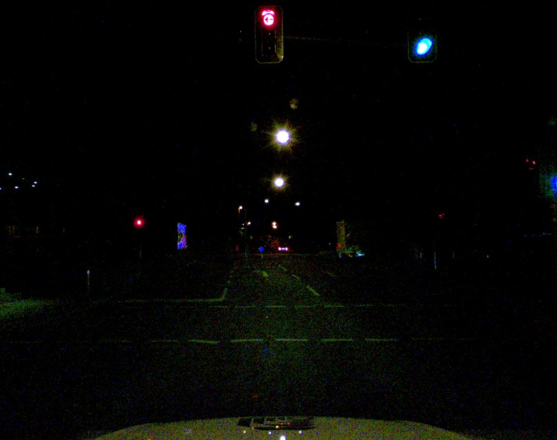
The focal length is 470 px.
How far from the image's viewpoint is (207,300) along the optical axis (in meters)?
12.4

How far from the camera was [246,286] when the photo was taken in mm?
16304

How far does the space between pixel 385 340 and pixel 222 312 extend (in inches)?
166

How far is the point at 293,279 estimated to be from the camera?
19511mm

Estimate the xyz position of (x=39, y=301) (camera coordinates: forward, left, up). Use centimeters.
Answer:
(1166, 599, -203)

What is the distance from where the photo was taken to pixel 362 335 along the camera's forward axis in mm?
7534

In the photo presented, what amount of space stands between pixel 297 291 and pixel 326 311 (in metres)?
4.28

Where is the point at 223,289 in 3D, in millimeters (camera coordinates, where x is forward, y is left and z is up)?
(15277, 1771, -2258)

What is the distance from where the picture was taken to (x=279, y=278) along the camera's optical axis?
1990 centimetres

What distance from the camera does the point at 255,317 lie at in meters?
9.52

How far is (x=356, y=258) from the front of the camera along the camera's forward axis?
31.7m

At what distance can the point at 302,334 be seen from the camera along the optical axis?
7716 mm

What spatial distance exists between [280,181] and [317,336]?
1666 inches

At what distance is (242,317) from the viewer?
9531 mm

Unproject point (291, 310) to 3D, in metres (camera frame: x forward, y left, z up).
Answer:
(10.55, -0.30, -2.01)
